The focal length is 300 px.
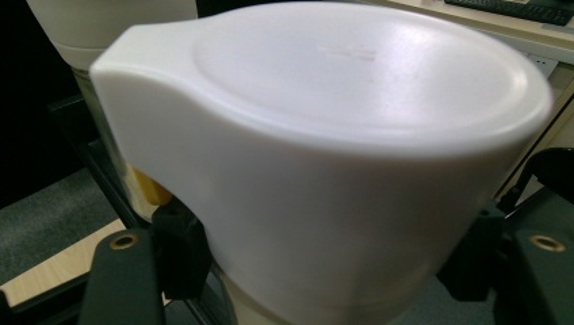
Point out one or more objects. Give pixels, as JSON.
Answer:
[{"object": "lid", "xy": [339, 136]}]

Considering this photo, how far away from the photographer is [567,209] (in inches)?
30.40

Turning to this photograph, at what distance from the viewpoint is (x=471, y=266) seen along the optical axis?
7.5cm

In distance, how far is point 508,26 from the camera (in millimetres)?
1126

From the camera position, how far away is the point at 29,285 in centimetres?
44.5

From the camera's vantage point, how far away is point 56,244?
3.845 feet

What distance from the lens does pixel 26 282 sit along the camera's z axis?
1.471 feet

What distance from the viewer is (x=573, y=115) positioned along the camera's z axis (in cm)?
124.2

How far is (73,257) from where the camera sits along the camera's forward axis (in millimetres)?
480

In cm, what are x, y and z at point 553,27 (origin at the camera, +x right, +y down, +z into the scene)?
(104.3, -52.6, 114.8)

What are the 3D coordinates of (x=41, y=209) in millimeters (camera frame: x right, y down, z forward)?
(-1072, 206, 1277)
